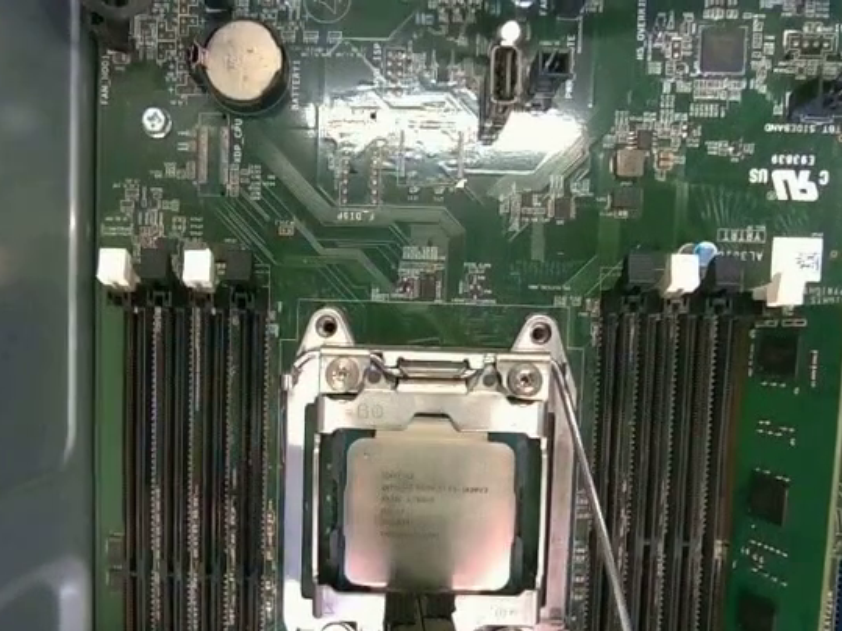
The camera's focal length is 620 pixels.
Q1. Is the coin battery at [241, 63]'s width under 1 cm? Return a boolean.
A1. false

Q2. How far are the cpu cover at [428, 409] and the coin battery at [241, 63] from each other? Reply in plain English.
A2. As the crow flies, the cpu cover at [428, 409] to the coin battery at [241, 63] is 9.9 cm.

